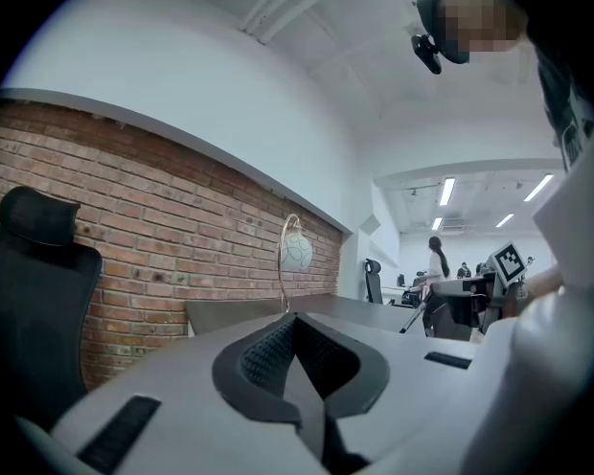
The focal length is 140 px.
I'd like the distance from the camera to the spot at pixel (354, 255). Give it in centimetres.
150.2 centimetres
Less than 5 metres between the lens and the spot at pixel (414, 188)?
yep
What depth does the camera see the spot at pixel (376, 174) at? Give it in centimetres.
159.8 centimetres
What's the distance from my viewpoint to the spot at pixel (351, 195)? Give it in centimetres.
158.1 centimetres
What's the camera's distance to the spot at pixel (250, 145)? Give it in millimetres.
653 millimetres
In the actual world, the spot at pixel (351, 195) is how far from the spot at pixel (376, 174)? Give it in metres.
0.471 metres
